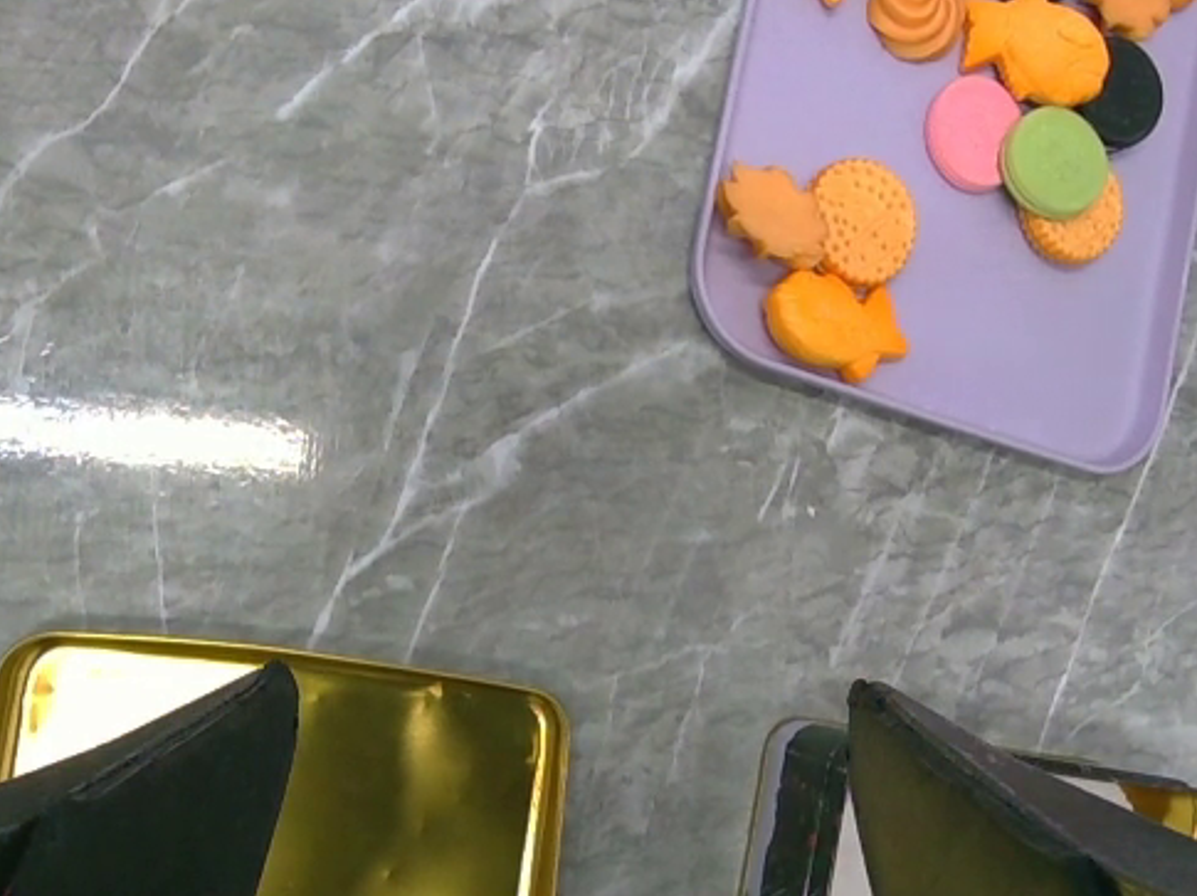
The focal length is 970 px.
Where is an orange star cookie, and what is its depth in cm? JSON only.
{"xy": [766, 211], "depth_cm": 34.0}
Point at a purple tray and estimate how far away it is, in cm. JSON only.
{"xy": [1040, 359], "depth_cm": 40.1}
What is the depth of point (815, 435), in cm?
37.1
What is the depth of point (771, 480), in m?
0.36
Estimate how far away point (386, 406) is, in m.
0.32
